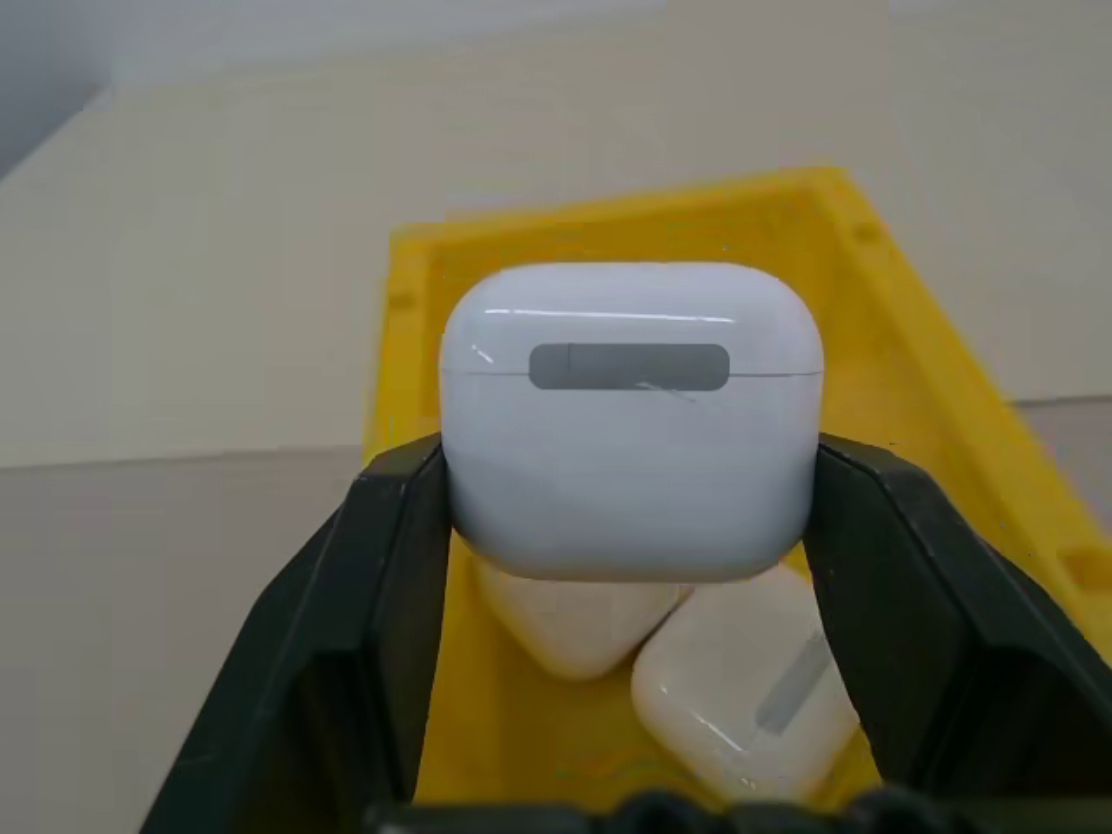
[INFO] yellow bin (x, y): (902, 313)
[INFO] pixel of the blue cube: not in frame
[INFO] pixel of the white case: (631, 417)
